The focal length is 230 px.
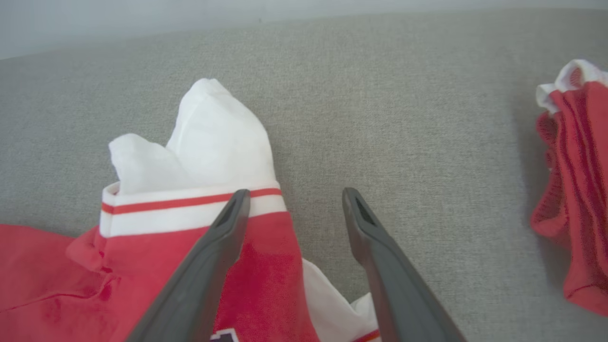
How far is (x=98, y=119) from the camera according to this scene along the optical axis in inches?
8.80

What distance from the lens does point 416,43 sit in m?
0.22

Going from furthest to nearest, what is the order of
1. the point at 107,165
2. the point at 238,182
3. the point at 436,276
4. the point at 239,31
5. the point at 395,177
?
the point at 239,31, the point at 107,165, the point at 395,177, the point at 436,276, the point at 238,182

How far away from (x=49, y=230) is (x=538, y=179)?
396 millimetres

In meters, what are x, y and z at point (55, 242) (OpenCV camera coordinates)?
(-0.193, 0.042, 0.170)

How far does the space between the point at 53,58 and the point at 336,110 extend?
37.8cm

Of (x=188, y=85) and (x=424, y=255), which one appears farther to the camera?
(x=188, y=85)

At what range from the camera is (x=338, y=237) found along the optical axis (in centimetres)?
16.5

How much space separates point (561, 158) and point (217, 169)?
0.21m

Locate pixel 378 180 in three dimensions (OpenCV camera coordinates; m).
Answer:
(0.056, -0.006, 0.175)

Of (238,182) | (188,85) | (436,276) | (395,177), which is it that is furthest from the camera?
(188,85)

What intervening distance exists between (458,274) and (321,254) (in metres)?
0.09

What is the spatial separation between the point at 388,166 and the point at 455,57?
0.13m

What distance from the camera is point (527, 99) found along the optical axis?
0.19 meters

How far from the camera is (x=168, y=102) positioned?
222 mm

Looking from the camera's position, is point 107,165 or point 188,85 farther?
point 188,85

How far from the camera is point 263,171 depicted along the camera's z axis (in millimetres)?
133

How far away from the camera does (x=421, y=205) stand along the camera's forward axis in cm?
16.7

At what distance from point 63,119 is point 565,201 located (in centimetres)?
42.8

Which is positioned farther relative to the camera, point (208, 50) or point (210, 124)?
point (208, 50)

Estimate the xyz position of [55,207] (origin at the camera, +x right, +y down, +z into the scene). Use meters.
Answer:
(-0.221, 0.017, 0.194)

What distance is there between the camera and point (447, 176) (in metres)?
0.17

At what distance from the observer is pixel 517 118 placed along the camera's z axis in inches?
7.16
